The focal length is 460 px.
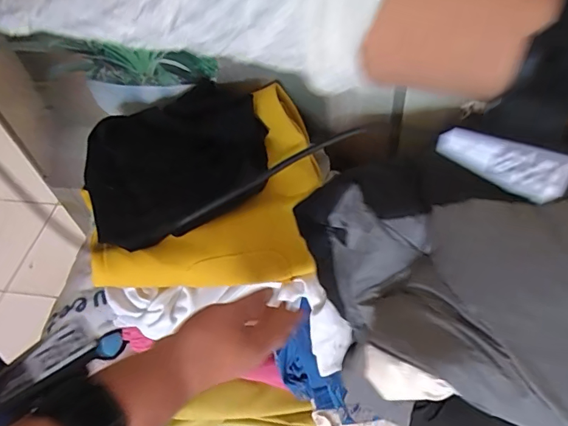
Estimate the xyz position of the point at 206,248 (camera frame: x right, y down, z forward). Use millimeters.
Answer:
(-86, 40, 509)

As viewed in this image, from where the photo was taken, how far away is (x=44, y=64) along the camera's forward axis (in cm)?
60.8

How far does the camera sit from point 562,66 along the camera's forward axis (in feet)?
0.68

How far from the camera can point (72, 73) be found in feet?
2.02

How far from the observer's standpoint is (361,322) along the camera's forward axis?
0.44m

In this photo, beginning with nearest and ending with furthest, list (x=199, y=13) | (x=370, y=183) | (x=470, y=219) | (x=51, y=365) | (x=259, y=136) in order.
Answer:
1. (x=199, y=13)
2. (x=51, y=365)
3. (x=470, y=219)
4. (x=370, y=183)
5. (x=259, y=136)

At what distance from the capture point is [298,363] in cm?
55.4

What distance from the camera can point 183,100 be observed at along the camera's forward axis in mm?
594

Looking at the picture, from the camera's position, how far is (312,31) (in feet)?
0.71

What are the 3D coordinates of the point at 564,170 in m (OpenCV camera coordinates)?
(0.141, -0.022, 0.229)

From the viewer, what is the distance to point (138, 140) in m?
0.58

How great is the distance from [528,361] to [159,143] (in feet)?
1.50

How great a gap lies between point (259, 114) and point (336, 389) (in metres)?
0.34

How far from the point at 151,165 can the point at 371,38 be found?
1.329 feet

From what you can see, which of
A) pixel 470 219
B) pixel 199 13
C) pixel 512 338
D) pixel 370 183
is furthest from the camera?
pixel 370 183

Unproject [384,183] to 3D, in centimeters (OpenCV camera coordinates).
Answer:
(10.2, -3.0, 46.7)

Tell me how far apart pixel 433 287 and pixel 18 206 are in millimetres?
1588

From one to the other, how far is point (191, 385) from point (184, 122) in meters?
0.35

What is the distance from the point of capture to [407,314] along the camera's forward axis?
38.8 centimetres

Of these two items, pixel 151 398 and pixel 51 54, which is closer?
pixel 151 398

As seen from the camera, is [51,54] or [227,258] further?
[51,54]

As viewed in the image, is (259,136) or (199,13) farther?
(259,136)

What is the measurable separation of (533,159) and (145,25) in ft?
0.67
